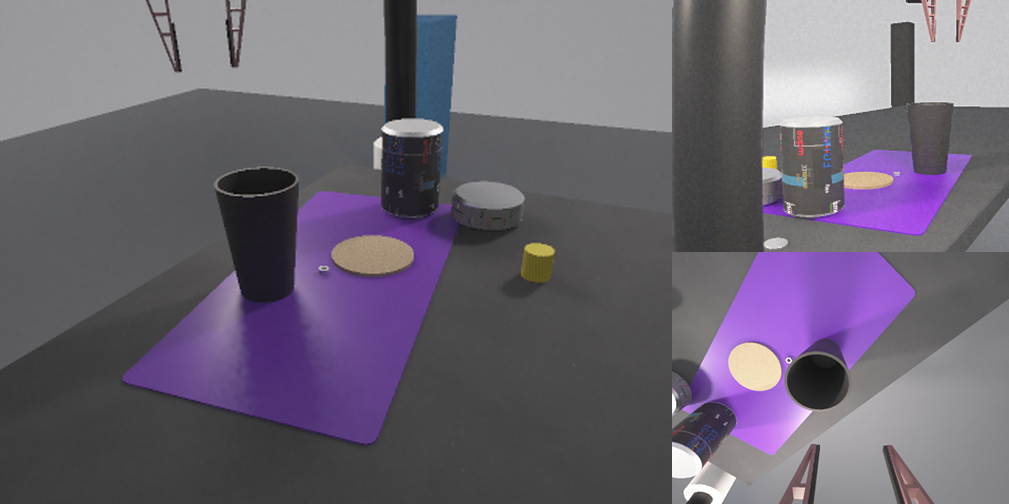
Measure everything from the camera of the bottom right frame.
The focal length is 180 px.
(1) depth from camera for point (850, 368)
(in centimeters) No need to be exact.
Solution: Approximately 32 cm
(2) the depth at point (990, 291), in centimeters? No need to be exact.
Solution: Approximately 27 cm
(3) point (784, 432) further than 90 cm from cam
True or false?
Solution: False
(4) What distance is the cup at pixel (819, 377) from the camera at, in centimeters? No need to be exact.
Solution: Approximately 28 cm
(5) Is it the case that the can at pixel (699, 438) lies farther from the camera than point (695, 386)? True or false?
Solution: False
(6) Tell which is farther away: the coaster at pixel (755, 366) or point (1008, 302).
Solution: Point (1008, 302)
